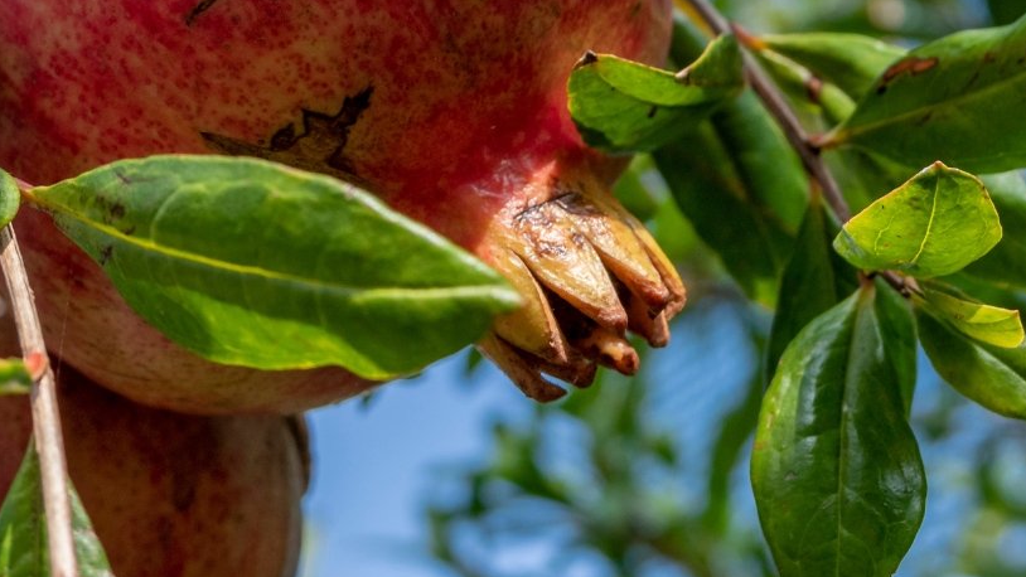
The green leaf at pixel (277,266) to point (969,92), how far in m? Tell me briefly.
Straight line: 0.117 meters.
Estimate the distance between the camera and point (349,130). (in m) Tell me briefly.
Maybe 0.309 meters.
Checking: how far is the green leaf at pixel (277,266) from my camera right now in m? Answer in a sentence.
It's about 0.264 meters away.
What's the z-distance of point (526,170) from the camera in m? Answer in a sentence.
Point (526,170) sits about 0.324 meters away.
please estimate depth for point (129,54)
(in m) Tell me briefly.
About 0.306 meters.
